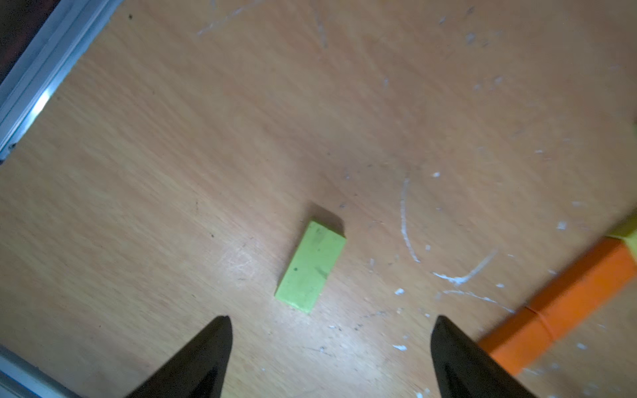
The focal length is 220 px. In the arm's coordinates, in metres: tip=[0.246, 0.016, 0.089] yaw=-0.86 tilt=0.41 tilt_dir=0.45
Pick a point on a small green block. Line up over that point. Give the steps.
Small green block: at (321, 243)
Going straight down, the gripper lands at: (314, 266)
Offset right in the picture ≈ 0.006 m
Offset up in the picture ≈ 0.016 m
Picture right, in the arm's axes = (cos(yaw), sin(yaw)) = (cos(-0.86), sin(-0.86)) = (0.652, -0.758)
Picture up, in the arm's axes = (-sin(yaw), cos(yaw)) = (0.758, 0.652)
Move = offset right · picture right + offset up · picture up = 0.006 · (0.652, -0.758) + 0.016 · (0.758, 0.652) = (0.016, 0.006) m
Target = tip + move = (0.246, 0.016) + (0.016, 0.006) = (0.262, 0.022) m
Length of the move = √(0.016² + 0.006²) = 0.017 m
Already lined up (within 0.02 m)? 0.017 < 0.02, so yes
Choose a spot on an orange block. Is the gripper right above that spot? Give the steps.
Orange block: at (521, 339)
Going straight down, the gripper lands at: (314, 266)
Offset right in the picture ≈ 0.171 m
Offset up in the picture ≈ -0.064 m
Picture right, in the arm's axes = (cos(yaw), sin(yaw)) = (cos(-0.86), sin(-0.86)) = (0.652, -0.758)
Picture up, in the arm's axes = (-sin(yaw), cos(yaw)) = (0.758, 0.652)
Move = offset right · picture right + offset up · picture up = 0.171 · (0.652, -0.758) + (-0.064) · (0.758, 0.652) = (0.063, -0.171) m
Target = tip + move = (0.246, 0.016) + (0.063, -0.171) = (0.309, -0.155) m
Length of the move = √(0.063² + (-0.171)²) = 0.182 m
Lined up (within 0.02 m)? 0.182 ≥ 0.02, so no
